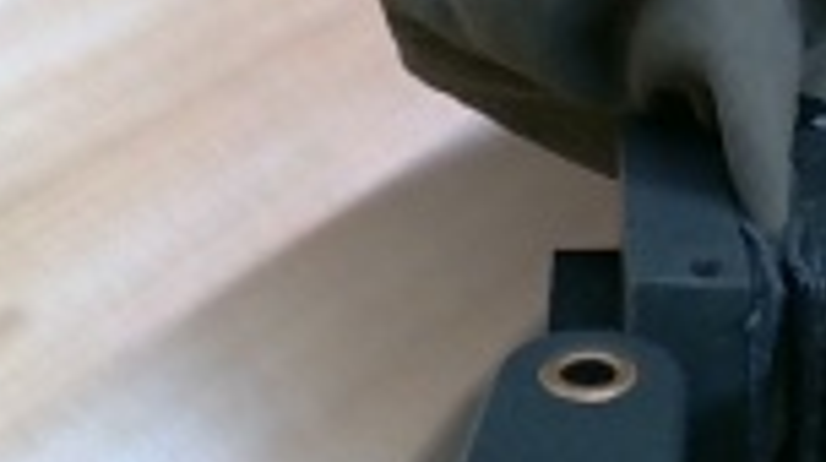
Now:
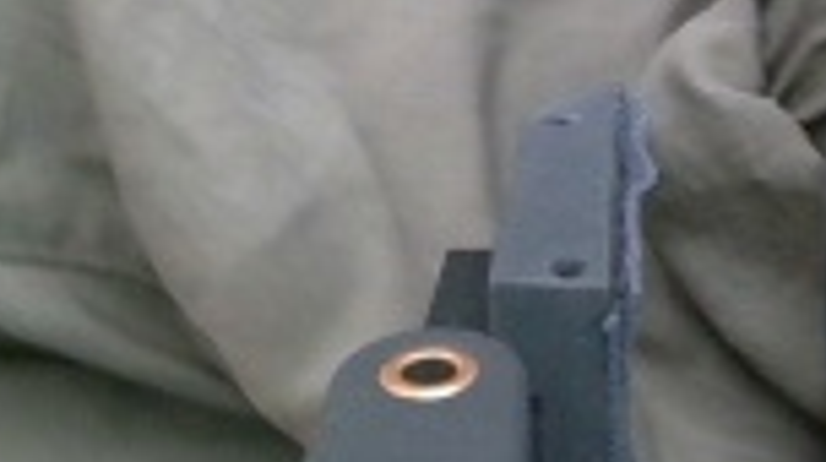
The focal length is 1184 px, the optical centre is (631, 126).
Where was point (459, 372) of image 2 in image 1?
on the gripper
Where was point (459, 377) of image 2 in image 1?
on the gripper
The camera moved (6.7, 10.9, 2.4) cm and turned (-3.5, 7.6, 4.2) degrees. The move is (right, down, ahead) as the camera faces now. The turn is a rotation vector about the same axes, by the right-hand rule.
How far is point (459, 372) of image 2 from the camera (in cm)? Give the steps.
Match in image 1: it moves with the camera, so can't triangulate
Depth ≈ 7.4 cm
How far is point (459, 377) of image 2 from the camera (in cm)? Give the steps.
Match in image 1: it moves with the camera, so can't triangulate
Depth ≈ 7.4 cm
